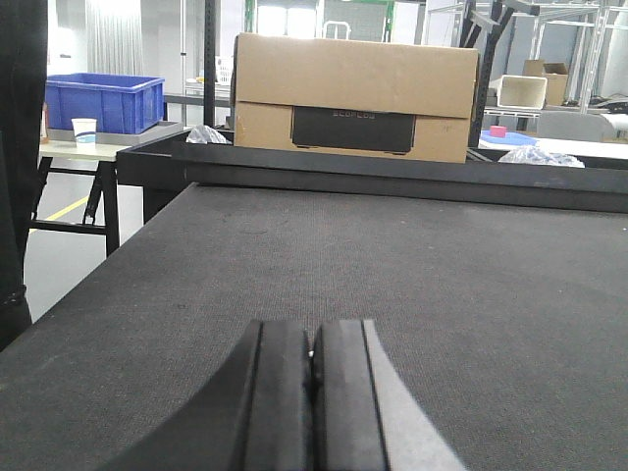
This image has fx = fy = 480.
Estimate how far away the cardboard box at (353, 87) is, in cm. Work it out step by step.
Actual size ≈ 21.1 cm
Edge pixels: (348, 153), (357, 42)
Size in the image = √((357 - 348)² + (153 - 42)²) = 111 px
Distance from the camera = focal length × actual size / size in the image = 480 × 21.1 / 111 = 91.2 cm
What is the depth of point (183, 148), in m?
0.923
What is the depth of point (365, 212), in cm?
82.9
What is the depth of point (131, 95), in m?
1.436
